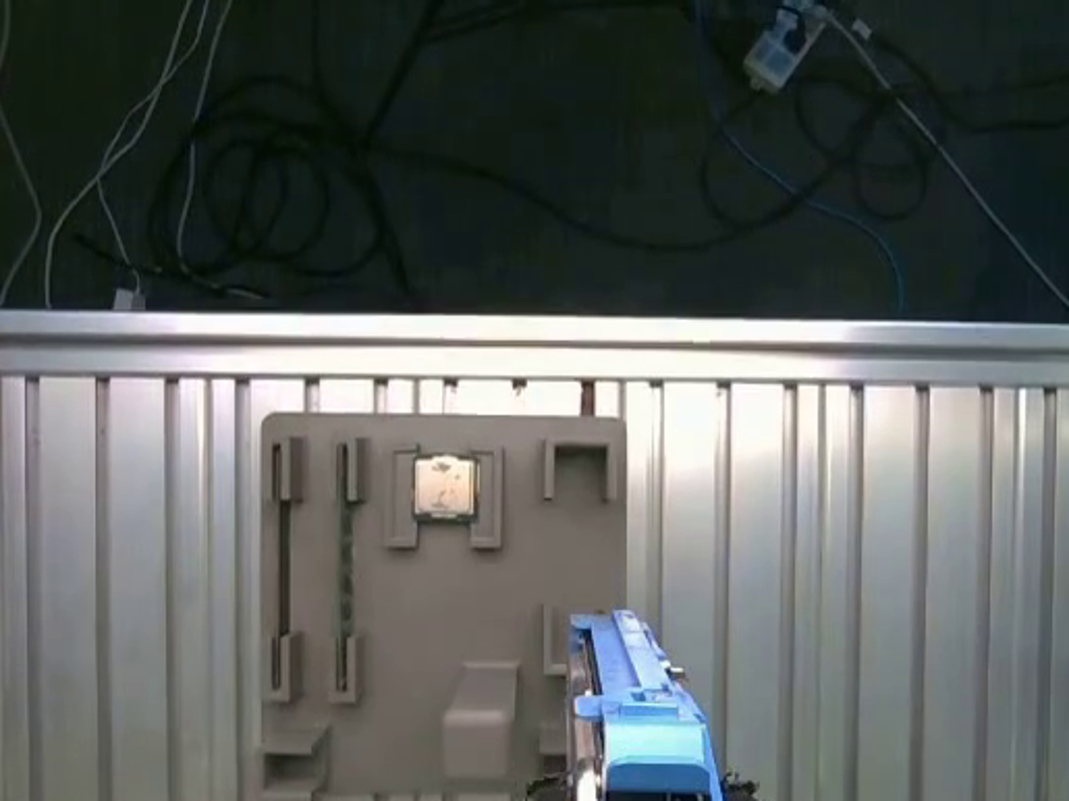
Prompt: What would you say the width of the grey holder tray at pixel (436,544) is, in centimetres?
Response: 19.7cm.

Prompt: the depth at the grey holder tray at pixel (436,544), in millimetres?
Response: 463mm.

